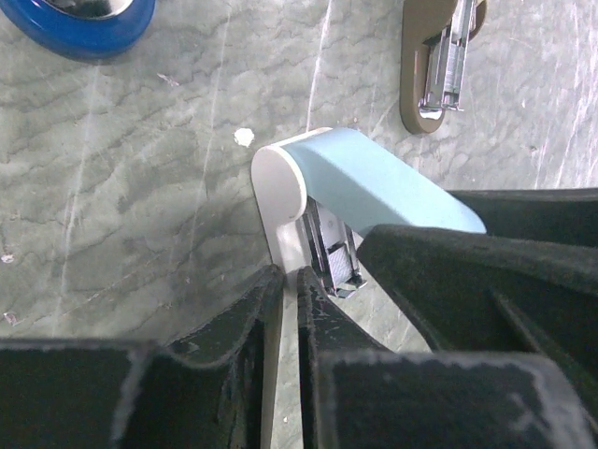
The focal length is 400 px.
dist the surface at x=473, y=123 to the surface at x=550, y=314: 18.2 cm
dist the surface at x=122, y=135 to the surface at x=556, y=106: 32.4 cm
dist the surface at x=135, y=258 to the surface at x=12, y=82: 5.4 cm
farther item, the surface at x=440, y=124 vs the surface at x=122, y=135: the surface at x=440, y=124
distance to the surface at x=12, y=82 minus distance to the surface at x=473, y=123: -13.6 cm
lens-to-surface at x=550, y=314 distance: 7.6 cm
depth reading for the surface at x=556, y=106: 30.8 cm
